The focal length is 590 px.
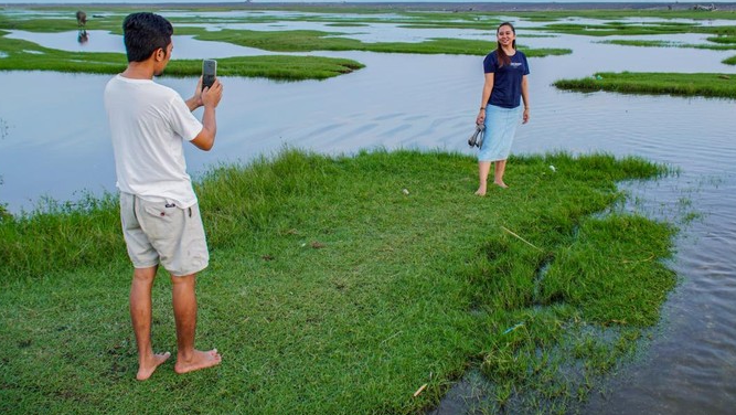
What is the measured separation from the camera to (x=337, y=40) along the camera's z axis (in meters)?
39.8

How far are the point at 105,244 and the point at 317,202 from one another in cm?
260

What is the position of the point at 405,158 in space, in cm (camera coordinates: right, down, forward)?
(62, -81, 978)

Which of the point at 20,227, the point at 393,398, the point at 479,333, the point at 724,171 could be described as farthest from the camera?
the point at 724,171

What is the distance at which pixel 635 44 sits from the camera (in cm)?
3604

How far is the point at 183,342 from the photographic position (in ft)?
13.1

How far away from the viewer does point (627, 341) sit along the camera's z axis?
4.59 m

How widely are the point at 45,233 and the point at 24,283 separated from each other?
139 cm

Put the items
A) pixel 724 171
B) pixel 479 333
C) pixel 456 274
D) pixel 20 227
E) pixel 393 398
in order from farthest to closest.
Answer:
pixel 724 171 → pixel 20 227 → pixel 456 274 → pixel 479 333 → pixel 393 398

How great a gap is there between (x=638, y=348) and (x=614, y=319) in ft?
1.31

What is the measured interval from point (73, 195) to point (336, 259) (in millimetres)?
5798

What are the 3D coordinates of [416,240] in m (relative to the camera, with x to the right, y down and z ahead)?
(0.52, 0.35, 6.40)

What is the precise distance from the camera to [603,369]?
4.25 meters

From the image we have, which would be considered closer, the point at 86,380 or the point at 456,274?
the point at 86,380

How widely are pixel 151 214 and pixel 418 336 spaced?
214 centimetres

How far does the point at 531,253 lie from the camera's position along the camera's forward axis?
6.09 meters

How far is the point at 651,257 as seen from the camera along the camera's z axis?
6.04 metres

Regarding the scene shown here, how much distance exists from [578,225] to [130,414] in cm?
534

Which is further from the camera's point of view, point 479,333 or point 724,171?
point 724,171

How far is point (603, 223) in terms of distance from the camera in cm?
688

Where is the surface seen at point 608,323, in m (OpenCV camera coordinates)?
(1.97, 0.95, 4.86)

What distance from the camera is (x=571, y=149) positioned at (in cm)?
1175

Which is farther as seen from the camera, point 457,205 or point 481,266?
point 457,205
